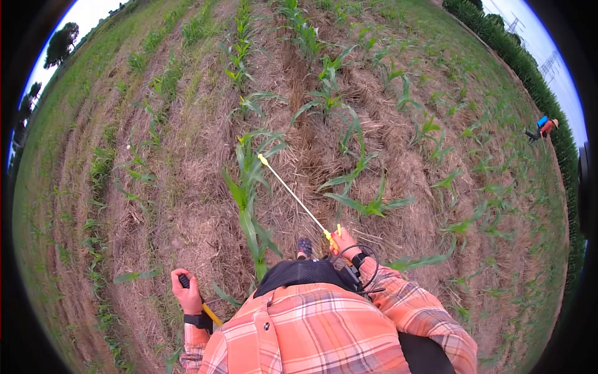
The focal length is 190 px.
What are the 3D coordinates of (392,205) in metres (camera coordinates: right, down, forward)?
(0.538, 0.081, 1.033)

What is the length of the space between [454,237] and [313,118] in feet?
4.731

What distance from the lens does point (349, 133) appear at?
50.53 inches

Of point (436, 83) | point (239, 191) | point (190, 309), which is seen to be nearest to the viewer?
point (190, 309)

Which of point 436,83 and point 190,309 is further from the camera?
point 436,83

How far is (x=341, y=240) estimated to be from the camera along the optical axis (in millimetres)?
548

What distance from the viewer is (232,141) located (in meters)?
1.317

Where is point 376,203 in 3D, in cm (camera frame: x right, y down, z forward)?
(43.1, 6.7, 102.2)

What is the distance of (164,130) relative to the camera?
1.314 meters

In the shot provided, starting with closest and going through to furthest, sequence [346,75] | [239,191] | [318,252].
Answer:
[239,191], [318,252], [346,75]

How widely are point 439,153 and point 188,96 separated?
7.717 feet

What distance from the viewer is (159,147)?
4.077 ft

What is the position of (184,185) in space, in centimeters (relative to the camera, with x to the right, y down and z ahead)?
(-77.9, -3.8, 111.7)

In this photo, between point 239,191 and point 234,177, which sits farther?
point 234,177

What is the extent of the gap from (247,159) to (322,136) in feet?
2.002

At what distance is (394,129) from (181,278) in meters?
1.761

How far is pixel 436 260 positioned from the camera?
2.944ft

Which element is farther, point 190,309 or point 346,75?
point 346,75

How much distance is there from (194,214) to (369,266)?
1.103 meters

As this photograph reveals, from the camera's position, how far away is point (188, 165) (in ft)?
3.860

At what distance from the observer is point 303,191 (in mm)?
1341

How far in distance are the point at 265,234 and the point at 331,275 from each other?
0.615 m

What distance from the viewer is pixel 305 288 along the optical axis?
1.058 ft
